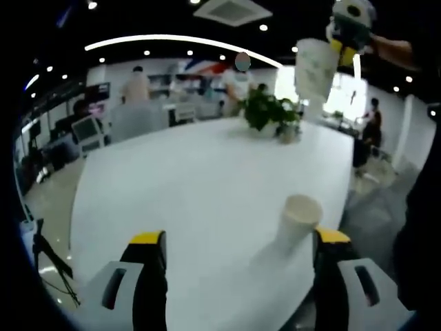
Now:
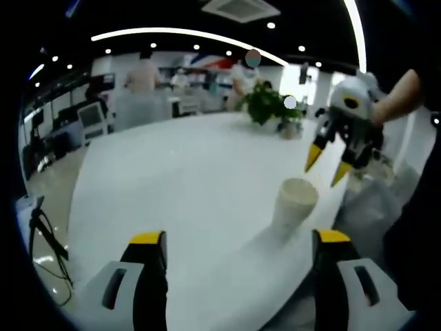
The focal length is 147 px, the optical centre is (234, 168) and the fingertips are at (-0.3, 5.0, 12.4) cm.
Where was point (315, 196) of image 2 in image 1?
[319, 212]
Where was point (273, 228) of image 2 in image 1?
[277, 243]
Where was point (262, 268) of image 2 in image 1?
[267, 283]
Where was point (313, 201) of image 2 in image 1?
[317, 218]
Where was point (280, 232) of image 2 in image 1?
[283, 246]
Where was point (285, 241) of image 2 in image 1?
[289, 253]
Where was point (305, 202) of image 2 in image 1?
[309, 220]
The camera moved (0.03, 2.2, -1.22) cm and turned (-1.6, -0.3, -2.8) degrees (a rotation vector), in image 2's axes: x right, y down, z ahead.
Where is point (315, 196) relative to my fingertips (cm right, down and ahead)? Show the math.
In image 1: (319, 212)
Lens distortion: too large to triangulate
Depth ≈ 22.4 cm
Right of the camera ≈ 14.1 cm
Down from the camera ≈ 4.7 cm
Offset = (right, down, depth) - fingertips = (14.1, 4.7, 22.4) - (-0.3, 5.0, 12.4) = (14.4, -0.3, 10.0) cm
Between the fingers? no
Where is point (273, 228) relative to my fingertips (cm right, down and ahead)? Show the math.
In image 1: (277, 243)
Lens distortion: too large to triangulate
Depth ≈ 28.5 cm
Right of the camera ≈ 8.1 cm
Down from the camera ≈ 12.6 cm
Offset = (right, down, depth) - fingertips = (8.1, 12.6, 28.5) - (-0.3, 5.0, 12.4) = (8.4, 7.6, 16.1) cm
Between the fingers? no
